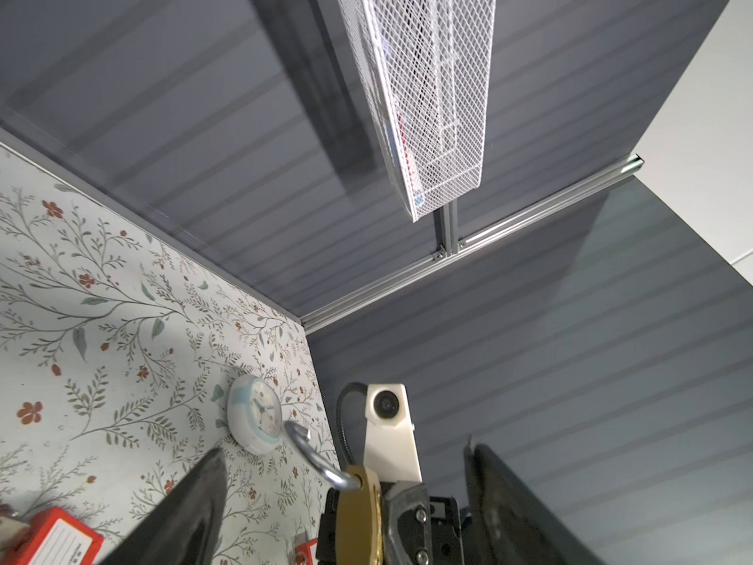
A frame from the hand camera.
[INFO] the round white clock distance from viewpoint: 467 millimetres
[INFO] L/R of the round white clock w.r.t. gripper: Left
